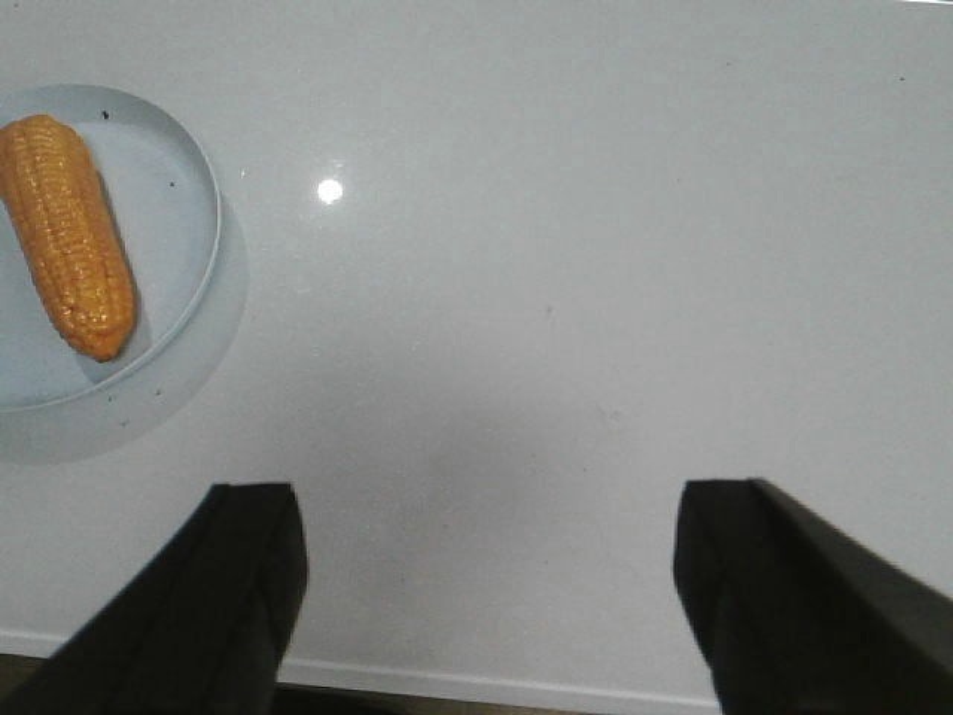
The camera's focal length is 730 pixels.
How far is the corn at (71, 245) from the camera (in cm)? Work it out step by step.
True size ≈ 12.7 cm
Edge pixels: (24, 120), (114, 355)
Apparent size = √((114 − 24)² + (355 − 120)²) = 252 px
Distance from the camera = focal length × true size / apparent size = 730 × 12.7 / 252 = 36.8 cm
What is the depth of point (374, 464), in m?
0.355
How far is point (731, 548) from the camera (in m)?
0.091
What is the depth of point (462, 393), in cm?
36.5
